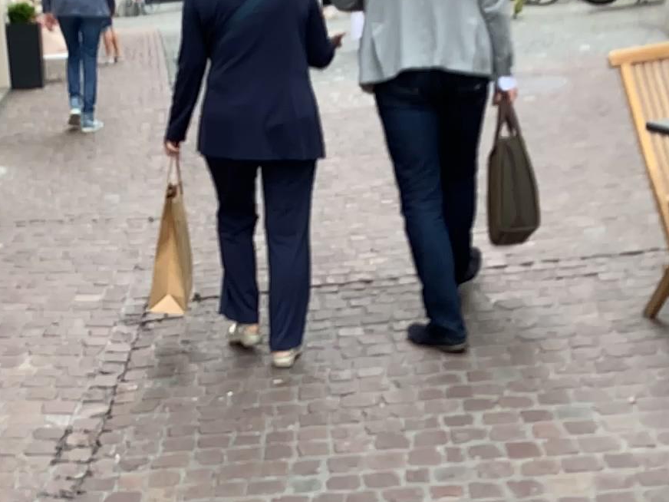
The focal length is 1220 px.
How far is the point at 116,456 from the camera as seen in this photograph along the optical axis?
3545 millimetres

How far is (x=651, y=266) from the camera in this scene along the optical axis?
15.6ft

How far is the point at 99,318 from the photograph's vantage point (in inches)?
189

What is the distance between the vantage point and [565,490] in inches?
123

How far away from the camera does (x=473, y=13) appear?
3.91m

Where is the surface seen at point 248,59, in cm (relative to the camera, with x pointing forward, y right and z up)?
(382, -27, 61)

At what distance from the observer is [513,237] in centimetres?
427

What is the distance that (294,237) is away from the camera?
4.06m

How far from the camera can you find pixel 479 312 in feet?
14.6

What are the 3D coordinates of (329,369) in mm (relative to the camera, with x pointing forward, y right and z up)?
(4062, -19, -391)

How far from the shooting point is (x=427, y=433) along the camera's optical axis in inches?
139
